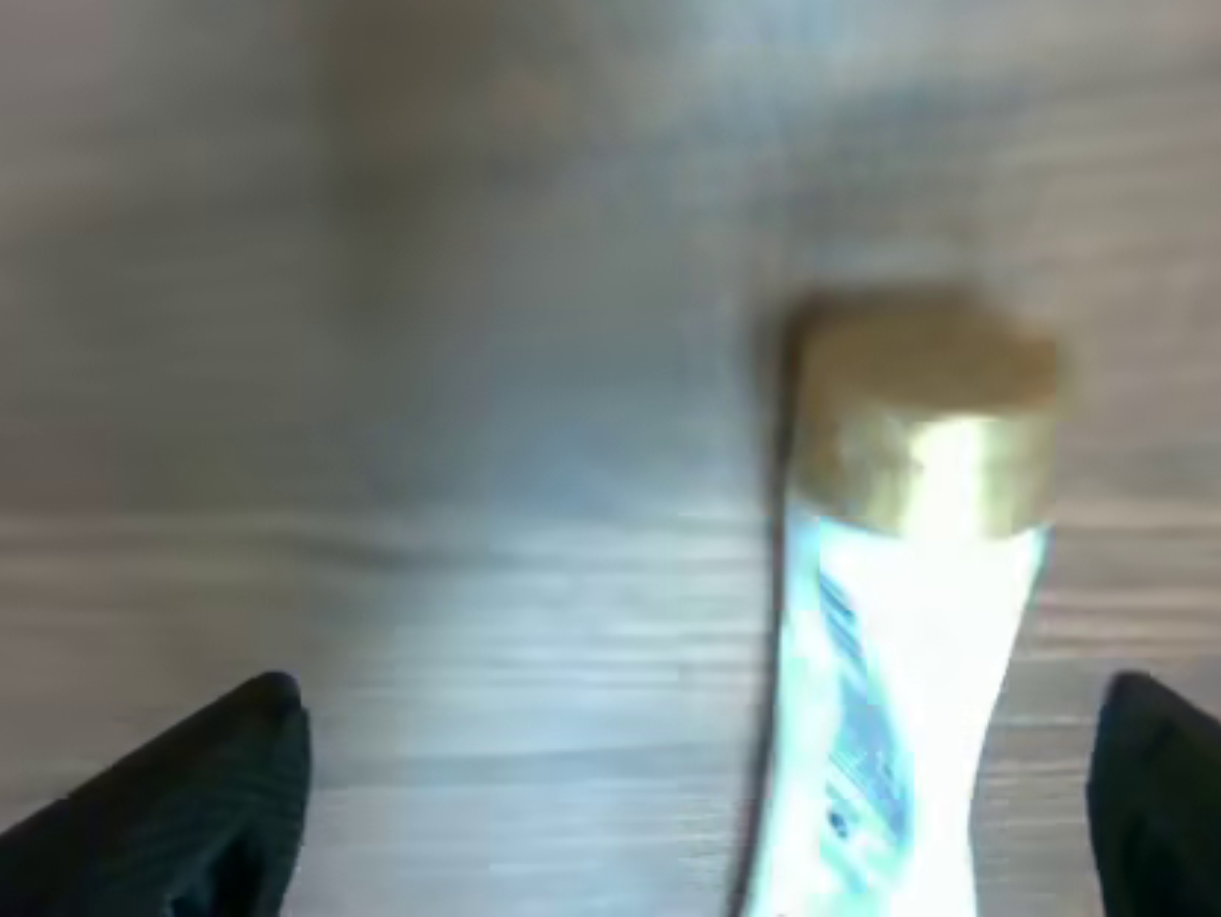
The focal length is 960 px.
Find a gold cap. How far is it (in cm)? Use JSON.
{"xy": [924, 375], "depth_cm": 16.7}
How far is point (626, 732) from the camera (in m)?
0.240
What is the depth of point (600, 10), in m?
0.171
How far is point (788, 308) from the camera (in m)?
0.198
